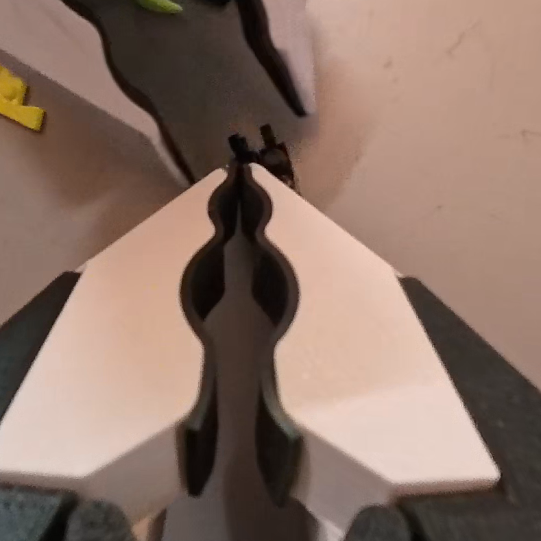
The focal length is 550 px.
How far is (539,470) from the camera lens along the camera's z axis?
0.228 feet

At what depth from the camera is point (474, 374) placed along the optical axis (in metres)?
0.08

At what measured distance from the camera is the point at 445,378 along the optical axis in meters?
0.08

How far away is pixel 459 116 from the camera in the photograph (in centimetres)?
15.2

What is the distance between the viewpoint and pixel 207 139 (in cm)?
16.4

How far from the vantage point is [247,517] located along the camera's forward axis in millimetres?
155

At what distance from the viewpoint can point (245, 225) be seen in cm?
13.2

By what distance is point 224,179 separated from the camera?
12.1cm

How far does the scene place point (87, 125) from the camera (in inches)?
6.72
